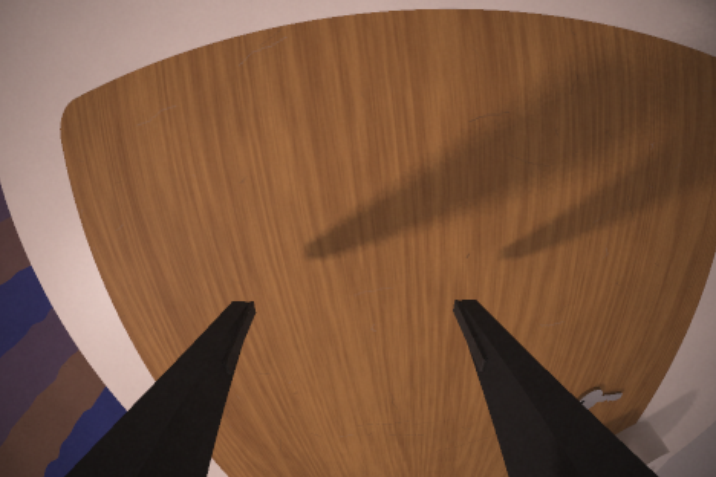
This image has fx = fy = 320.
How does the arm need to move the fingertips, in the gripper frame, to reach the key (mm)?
163 mm to the right, 102 mm down and 12 mm forward, relative to the hand.

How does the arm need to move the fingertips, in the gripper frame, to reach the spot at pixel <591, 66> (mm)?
94 mm to the right, 89 mm up and 17 mm forward, relative to the hand.

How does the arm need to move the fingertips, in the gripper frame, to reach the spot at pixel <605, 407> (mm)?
189 mm to the right, 129 mm down and 15 mm forward, relative to the hand.

